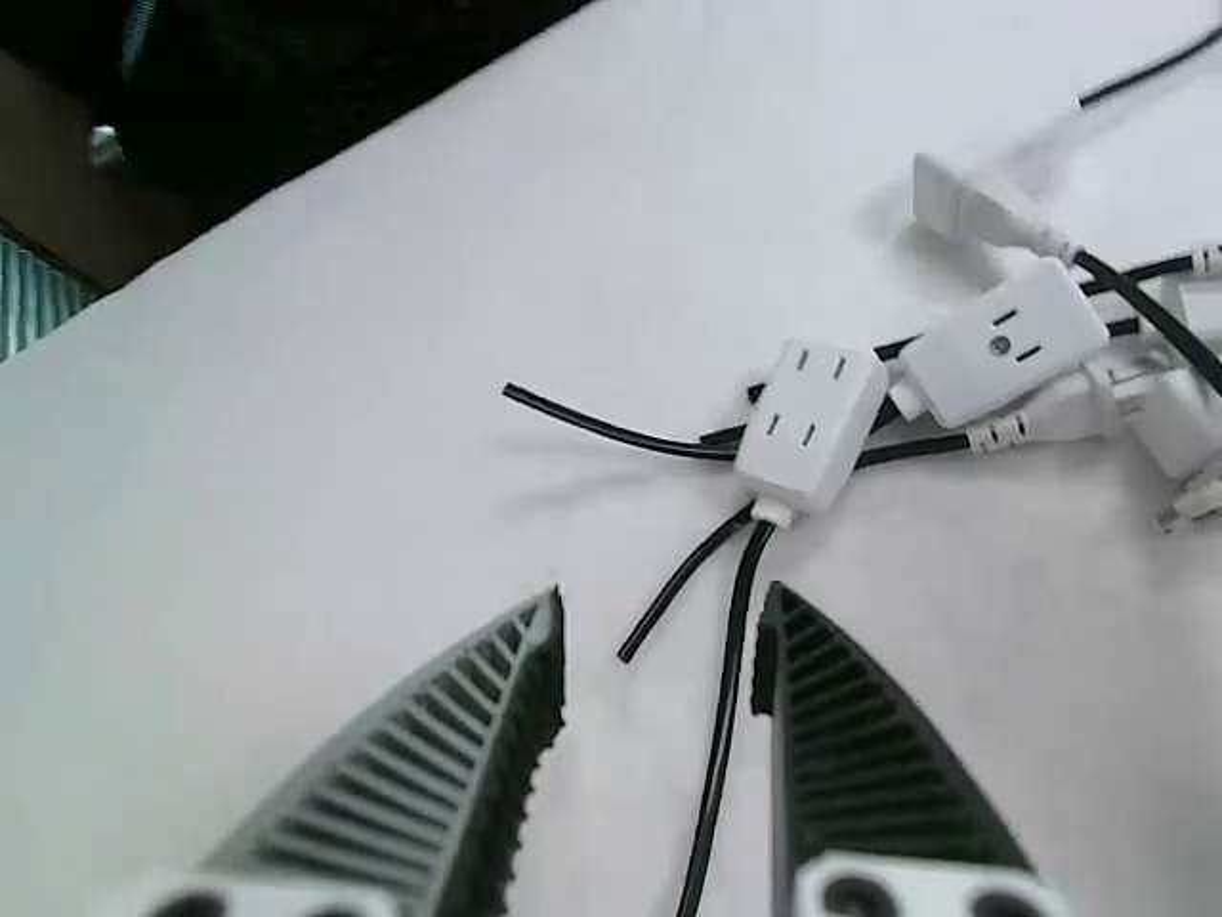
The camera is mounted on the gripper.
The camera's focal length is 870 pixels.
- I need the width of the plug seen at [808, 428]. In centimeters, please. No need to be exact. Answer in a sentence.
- The estimated width of the plug seen at [808, 428] is 3 cm.
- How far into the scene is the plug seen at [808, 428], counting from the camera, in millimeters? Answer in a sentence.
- Looking through the camera, the plug seen at [808, 428] is about 226 mm away.
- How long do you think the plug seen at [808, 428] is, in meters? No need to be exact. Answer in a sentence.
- A ruler laid along the plug seen at [808, 428] would read about 0.05 m.
